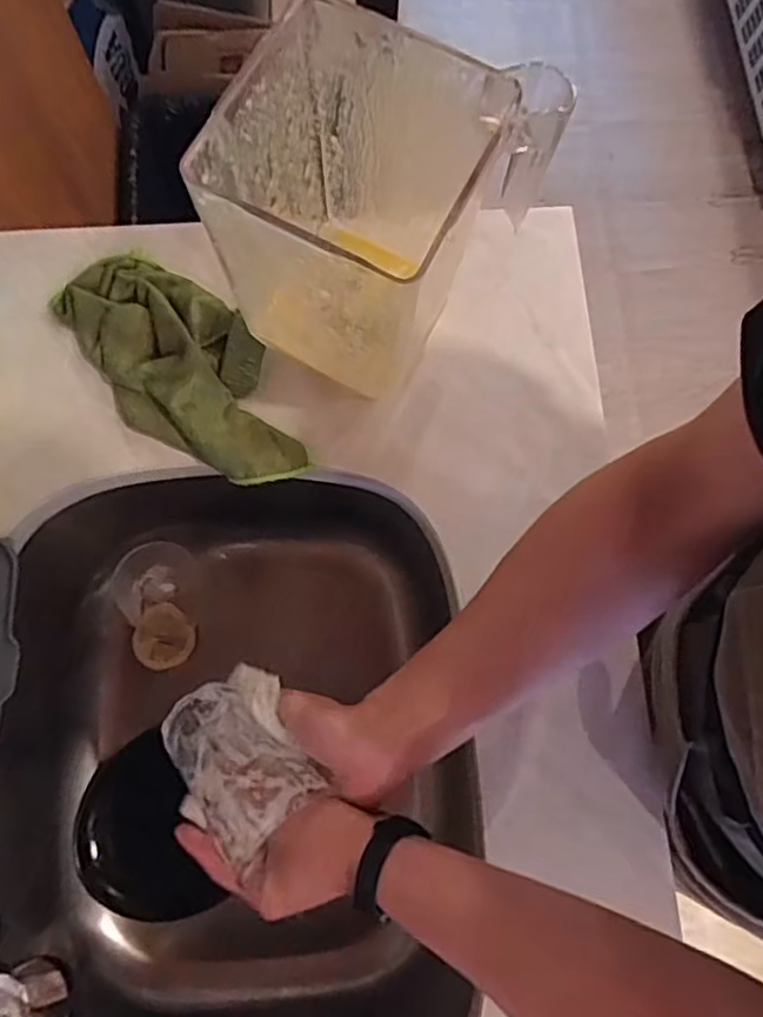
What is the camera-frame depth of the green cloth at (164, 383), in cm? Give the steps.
Edge pixels: (113, 256), (262, 483)
True span across the view ≈ 21.1 cm
Span in the image = sqrt((262 - 113)^2 + (483 - 256)^2) = 272 px
Focal length ≈ 710 px
Distance = focal length * true span / span in the image = 710 * 21.1 / 272 = 55.1 cm
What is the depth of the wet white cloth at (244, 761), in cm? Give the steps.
Edge pixels: (174, 704), (253, 871)
True span across the view ≈ 13.0 cm
Span in the image = sqrt((253 - 174)^2 + (871 - 704)^2) = 185 px
Distance = focal length * true span / span in the image = 710 * 13.0 / 185 = 49.9 cm
